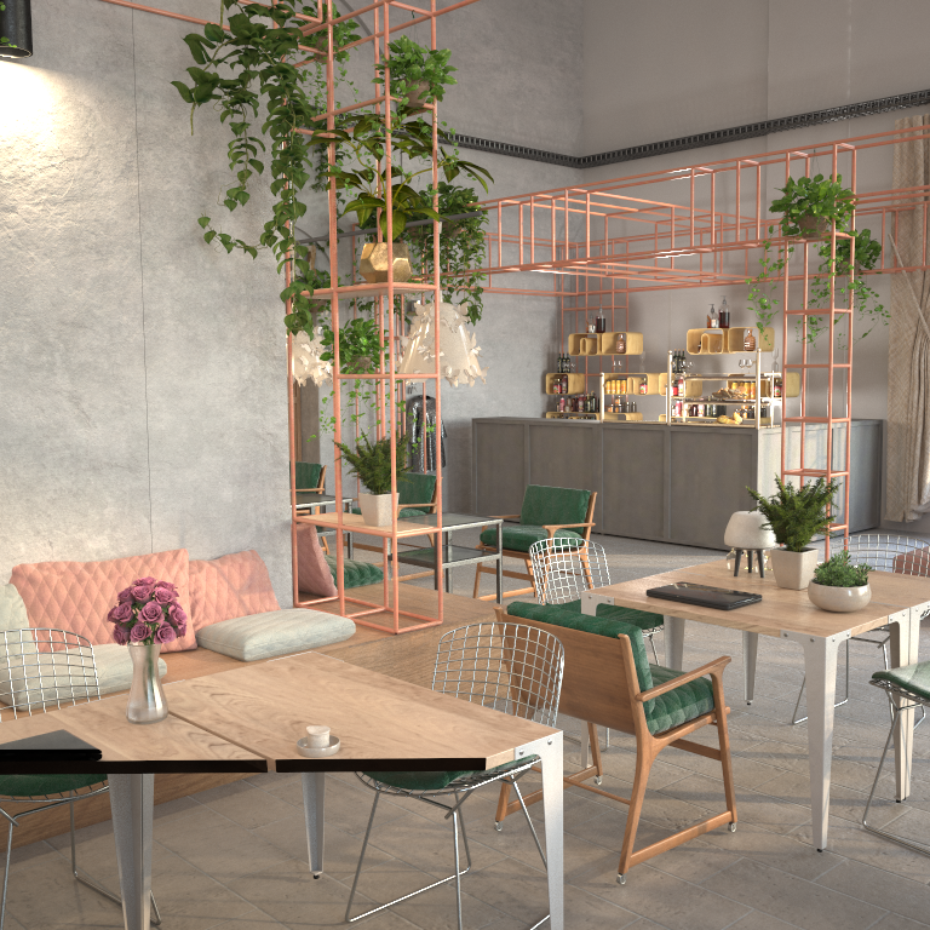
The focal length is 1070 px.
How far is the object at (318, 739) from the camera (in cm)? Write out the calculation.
Edges: (296, 743), (339, 743)
True size ≈ 11.4 cm
Size in pixels = 339 − 296 = 43 px
Depth = focal length × true size / size in pixels = 1070 × 11.4 / 43 = 283.7 cm
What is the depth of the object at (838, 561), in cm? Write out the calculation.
Edges: (817, 564), (865, 565)
True size ≈ 23.4 cm
Size in pixels = √((865 − 817)² + (565 − 564)²) = 48 px
Depth = focal length × true size / size in pixels = 1070 × 23.4 / 48 = 521.6 cm
